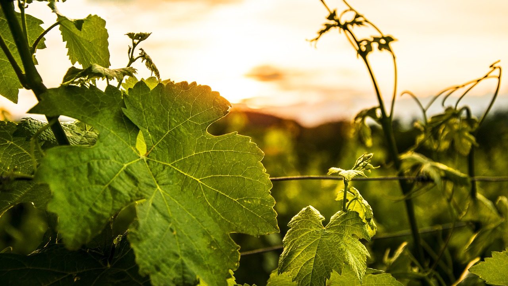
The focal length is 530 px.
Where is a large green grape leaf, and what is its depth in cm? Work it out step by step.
Pixel: (342, 279)
Endpoints: (268, 279), (400, 282)
Size in pixels = √((400 - 268)² + (282 - 279)²) = 132 px
Real size ≈ 9.5 cm
Depth = focal length · real size / size in pixels = 530 · 9.5 / 132 = 38.1 cm
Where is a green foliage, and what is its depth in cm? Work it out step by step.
Pixel: (159, 177)
Endpoints: (33, 108), (277, 230)
Size in pixels = √((277 - 33)² + (230 - 108)²) = 273 px
Real size ≈ 16.8 cm
Depth = focal length · real size / size in pixels = 530 · 16.8 / 273 = 32.6 cm
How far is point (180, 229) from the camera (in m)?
0.319
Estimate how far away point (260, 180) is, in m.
0.345
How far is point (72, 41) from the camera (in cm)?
38.7
